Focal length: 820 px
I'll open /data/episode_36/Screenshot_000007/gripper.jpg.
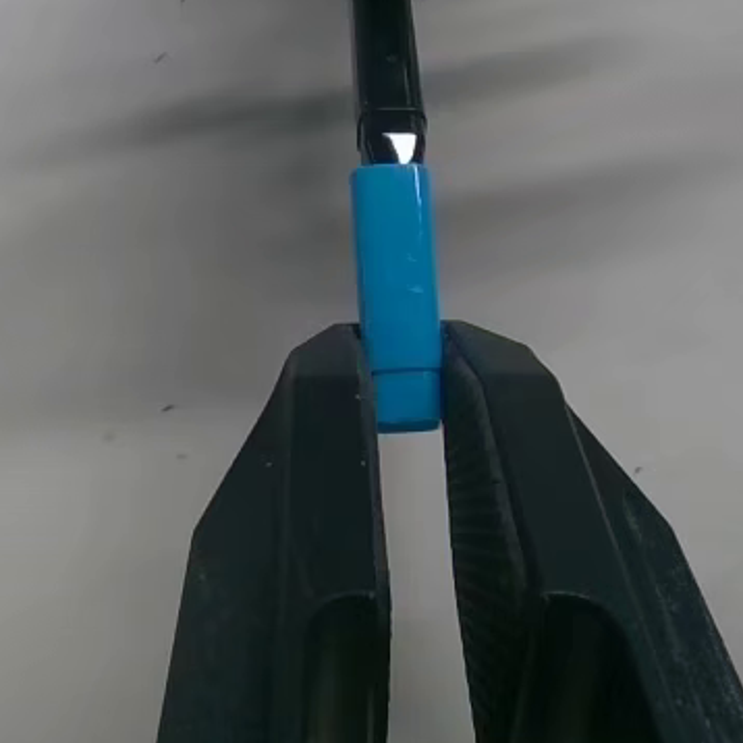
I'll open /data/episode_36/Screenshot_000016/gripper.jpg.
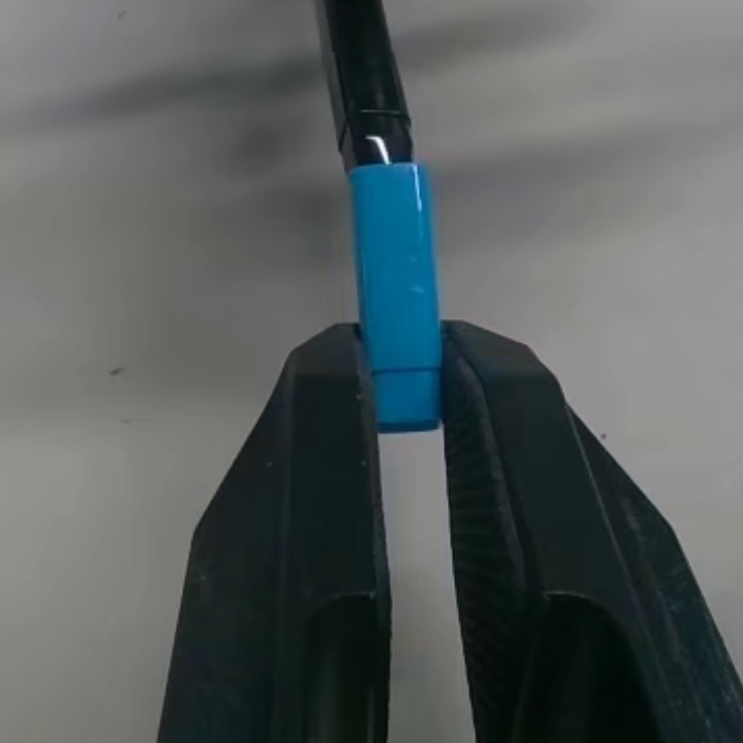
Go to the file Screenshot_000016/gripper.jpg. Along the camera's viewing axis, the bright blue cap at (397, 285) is 10 cm out.
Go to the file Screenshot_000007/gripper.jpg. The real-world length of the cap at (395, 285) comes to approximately 3 cm.
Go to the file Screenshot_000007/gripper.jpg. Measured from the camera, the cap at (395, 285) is 10 cm away.
